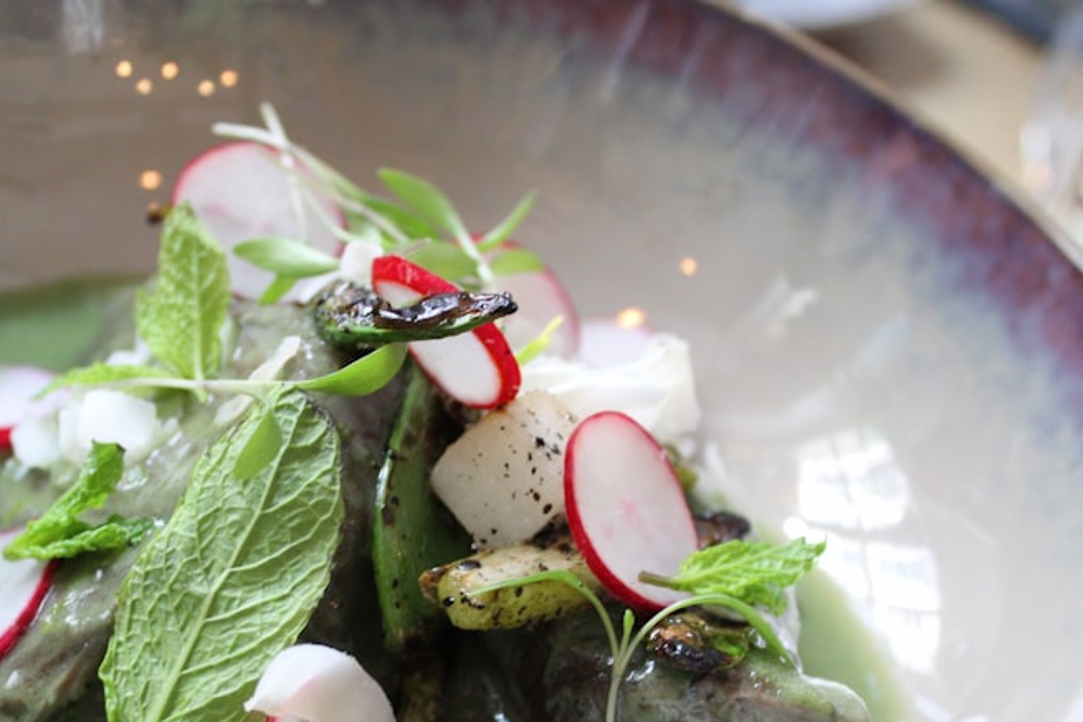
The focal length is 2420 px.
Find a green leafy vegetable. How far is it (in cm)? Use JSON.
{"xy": [224, 589], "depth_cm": 27.3}
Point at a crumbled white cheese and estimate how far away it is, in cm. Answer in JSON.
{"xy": [627, 387], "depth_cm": 31.6}
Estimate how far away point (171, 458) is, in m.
0.304
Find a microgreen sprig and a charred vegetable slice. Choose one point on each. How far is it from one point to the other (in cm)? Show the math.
Microgreen sprig: at (379, 220), depth ≈ 34.1 cm
Charred vegetable slice: at (410, 514), depth ≈ 29.4 cm
Difference in the image plane ≈ 4.2 cm
Depth difference = 34.1 - 29.4 = 4.7 cm
Distance = √(difference in the image plane² + depth difference²) = √(4.2² + 4.7²) = 6.3 cm
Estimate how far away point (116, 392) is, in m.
0.314
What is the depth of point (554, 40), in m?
0.378
